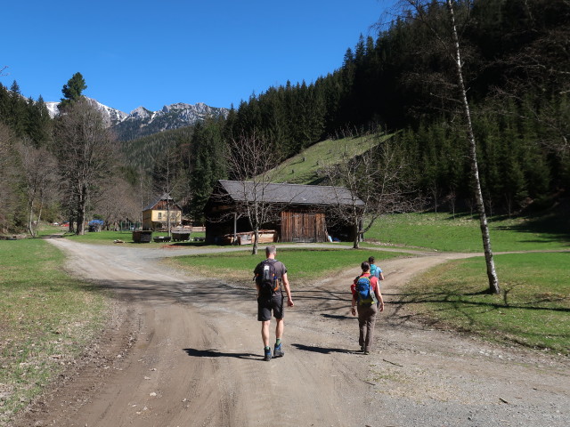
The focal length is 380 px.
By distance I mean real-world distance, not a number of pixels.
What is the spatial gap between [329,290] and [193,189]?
63372 mm

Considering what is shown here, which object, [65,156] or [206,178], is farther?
[206,178]

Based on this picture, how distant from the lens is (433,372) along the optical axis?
237 inches

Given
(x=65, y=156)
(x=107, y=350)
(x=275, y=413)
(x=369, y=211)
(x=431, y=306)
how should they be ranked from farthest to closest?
(x=65, y=156) → (x=369, y=211) → (x=431, y=306) → (x=107, y=350) → (x=275, y=413)

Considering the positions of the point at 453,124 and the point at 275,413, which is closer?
the point at 275,413

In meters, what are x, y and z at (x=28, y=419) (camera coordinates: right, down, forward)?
(-2.86, 2.29, 4.23)

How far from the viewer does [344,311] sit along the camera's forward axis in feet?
35.1

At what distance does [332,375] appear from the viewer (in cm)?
575

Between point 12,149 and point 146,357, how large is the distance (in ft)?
192

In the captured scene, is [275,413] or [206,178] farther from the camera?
[206,178]

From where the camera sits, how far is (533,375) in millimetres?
5953

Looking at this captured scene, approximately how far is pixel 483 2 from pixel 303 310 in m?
11.1

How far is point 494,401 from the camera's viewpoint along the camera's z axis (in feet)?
16.1

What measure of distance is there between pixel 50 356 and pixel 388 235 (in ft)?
125

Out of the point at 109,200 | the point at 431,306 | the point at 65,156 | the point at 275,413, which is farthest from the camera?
the point at 109,200

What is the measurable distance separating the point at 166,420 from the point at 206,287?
10.4m

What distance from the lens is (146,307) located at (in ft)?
35.4

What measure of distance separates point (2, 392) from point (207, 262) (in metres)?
17.1

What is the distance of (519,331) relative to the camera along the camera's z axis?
27.4 ft

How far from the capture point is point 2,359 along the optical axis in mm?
5984

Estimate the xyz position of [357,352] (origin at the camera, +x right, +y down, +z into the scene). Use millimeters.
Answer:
(1335, 2563, 7004)

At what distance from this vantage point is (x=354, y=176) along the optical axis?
30.0 metres

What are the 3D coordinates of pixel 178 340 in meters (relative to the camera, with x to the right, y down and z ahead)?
(-2.13, 2.53, 7.61)
